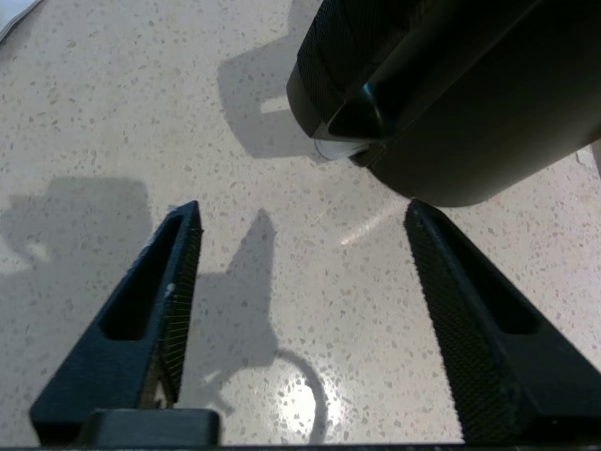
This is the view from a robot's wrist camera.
[request] Which one is more in the foreground, the point at x=463, y=162 or the point at x=573, y=111?
[reply] The point at x=573, y=111
[request] Order the point at x=242, y=93 and the point at x=330, y=74 by distance to the camera: which is closest?
[reply] The point at x=330, y=74
[request] Depth reading at the point at x=151, y=105?
[reply] 0.240 m
